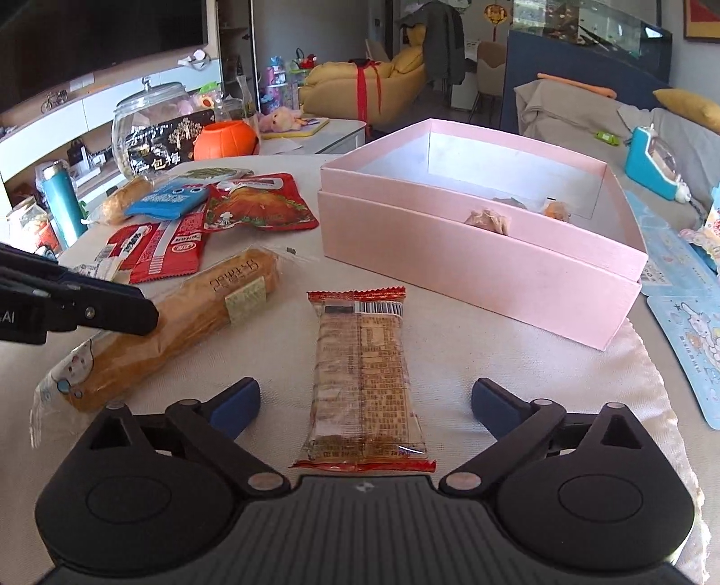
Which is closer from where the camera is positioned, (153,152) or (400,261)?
(400,261)

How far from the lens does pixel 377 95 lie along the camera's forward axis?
5.159 ft

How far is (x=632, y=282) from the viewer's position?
133mm

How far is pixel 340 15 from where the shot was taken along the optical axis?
325.5 centimetres

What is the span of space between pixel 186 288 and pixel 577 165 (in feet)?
1.147

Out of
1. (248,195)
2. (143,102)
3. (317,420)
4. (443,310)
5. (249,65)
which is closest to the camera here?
(317,420)

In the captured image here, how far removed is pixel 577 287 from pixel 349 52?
16.693 ft

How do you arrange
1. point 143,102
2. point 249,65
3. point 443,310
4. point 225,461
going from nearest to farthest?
point 225,461 → point 443,310 → point 143,102 → point 249,65

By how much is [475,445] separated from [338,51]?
15.975 ft

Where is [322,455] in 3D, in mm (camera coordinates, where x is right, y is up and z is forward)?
(-16, -57, 117)

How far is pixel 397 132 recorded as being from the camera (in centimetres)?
27.0

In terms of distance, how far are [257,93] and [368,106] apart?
1456 mm

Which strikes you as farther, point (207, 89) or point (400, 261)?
point (207, 89)

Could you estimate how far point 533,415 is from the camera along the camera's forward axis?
8.0cm

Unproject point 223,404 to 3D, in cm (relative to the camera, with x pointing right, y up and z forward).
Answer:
(-4.7, -3.3, 10.0)

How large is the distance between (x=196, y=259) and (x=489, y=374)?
0.712ft

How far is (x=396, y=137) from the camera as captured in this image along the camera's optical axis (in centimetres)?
27.1

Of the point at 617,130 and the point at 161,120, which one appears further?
the point at 617,130

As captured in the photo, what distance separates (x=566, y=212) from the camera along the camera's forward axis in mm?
259

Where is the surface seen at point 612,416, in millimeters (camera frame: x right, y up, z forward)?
(68, -31, 70)

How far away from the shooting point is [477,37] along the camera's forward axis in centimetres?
363.4

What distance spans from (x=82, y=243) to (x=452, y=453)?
0.424 m

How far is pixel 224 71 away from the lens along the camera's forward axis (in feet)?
6.514
